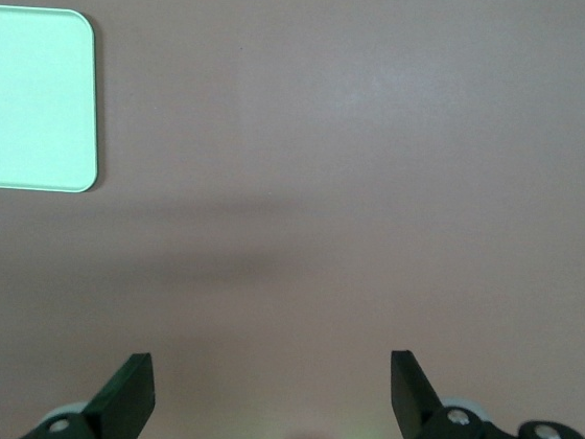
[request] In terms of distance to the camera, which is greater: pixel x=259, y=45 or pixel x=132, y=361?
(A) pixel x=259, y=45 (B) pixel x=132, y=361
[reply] (A)
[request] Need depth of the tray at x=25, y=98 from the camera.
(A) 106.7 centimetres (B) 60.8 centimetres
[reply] (B)
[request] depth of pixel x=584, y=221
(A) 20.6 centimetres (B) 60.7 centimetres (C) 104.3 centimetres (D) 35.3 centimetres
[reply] (B)
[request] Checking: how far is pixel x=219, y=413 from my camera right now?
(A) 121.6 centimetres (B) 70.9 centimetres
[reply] (B)
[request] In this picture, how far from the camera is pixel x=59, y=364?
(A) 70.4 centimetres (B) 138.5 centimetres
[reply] (A)
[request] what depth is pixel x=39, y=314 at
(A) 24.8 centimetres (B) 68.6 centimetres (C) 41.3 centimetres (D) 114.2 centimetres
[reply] (B)
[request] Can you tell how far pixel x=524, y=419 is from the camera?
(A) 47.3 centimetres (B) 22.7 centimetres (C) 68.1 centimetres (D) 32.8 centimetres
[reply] (C)
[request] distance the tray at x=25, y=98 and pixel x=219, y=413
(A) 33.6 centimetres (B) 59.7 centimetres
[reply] (B)
